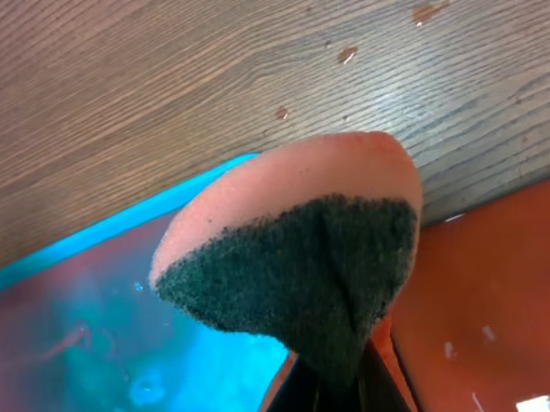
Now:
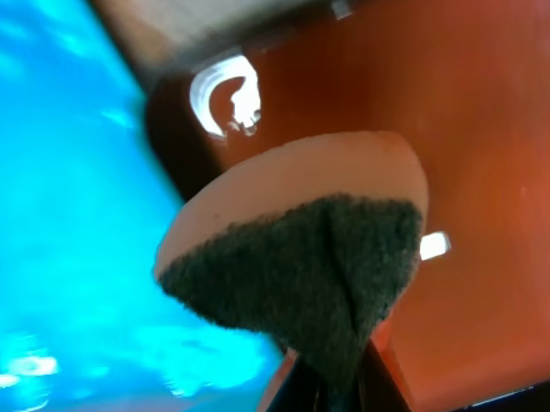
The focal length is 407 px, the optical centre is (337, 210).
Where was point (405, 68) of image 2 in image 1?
[483, 244]
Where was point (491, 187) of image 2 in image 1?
[548, 318]
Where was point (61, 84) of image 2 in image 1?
hidden
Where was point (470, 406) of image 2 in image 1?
out of view
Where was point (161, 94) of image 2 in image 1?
hidden
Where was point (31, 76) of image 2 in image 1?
hidden
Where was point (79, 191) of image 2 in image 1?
hidden
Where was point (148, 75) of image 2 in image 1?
hidden
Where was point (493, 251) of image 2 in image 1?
out of view
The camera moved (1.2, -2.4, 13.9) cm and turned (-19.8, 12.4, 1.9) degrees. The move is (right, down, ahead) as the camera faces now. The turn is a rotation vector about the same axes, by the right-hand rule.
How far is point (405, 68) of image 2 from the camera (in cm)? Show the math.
In image 1: (483, 244)
Lens distortion: small
With the camera's turn undone = (483, 244) rotated by (19.8, -12.4, -1.9) degrees = (390, 99)
Shift in y = 99 - 68 = 31 px
Pixels from centre = 99 - 210 = -111 px
Depth = (focal length * move down - pixels from centre * move ahead) / shift = (407 * (-2.4) - (-111) * 13.9) / 31 = (-976.8 - (-1542.9)) / 31 = 566.1 / 31 = 18.3 cm
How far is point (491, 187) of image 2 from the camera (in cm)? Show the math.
In image 1: (548, 318)
Lens distortion: small
With the camera's turn undone = (548, 318) rotated by (19.8, -12.4, -1.9) degrees = (443, 167)
Shift in x = 443 - 491 = -48 px
Pixels from centre = 443 - 337 = 106 px
Depth = (focal length * move right - pixels from centre * move ahead) / shift = (407 * 1.2 - 106 * 13.9) / (-48) = (488.4 - 1473.4) / (-48) = -985 / (-48) = 20.5 cm
